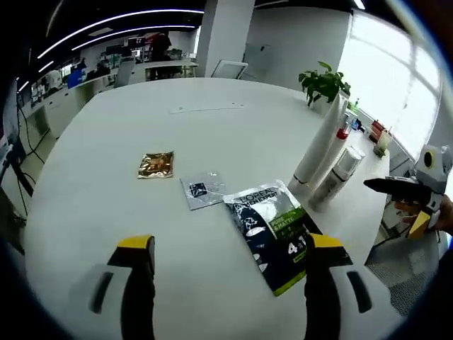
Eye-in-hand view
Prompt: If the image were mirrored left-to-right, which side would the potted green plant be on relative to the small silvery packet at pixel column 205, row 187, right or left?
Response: left

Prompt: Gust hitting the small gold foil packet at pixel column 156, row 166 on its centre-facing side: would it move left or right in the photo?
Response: left

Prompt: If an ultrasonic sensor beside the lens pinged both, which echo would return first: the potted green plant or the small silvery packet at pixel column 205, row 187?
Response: the small silvery packet

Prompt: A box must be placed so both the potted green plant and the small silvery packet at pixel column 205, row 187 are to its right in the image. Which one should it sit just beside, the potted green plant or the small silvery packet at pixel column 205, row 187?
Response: the small silvery packet

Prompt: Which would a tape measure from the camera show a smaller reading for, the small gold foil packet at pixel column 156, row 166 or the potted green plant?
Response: the small gold foil packet

